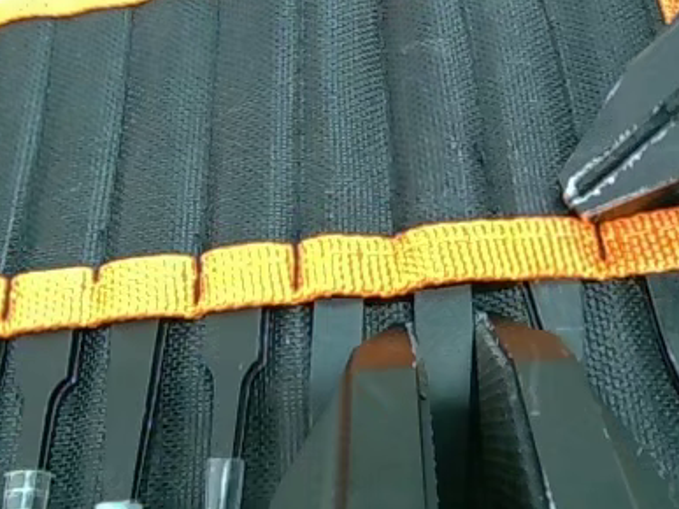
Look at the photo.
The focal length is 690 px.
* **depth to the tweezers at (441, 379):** 9.7 cm
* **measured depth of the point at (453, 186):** 10.8 cm
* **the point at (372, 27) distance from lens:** 13.5 cm
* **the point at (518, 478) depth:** 6.8 cm
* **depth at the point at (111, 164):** 12.1 cm
